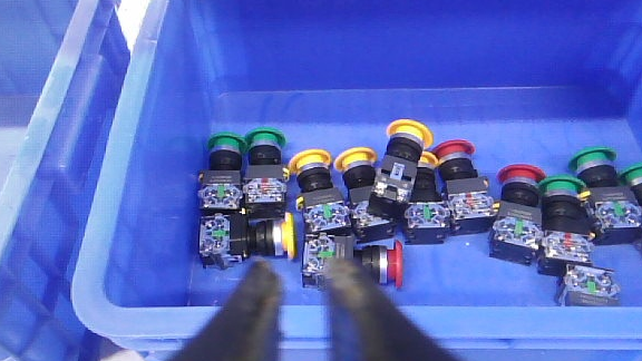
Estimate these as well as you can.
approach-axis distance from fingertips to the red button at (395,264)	10 inches
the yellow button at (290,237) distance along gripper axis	11 inches
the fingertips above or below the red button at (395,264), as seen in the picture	below
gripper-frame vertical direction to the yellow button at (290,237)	down
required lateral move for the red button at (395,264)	right
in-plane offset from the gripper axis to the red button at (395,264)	right: 3 inches, then down: 5 inches
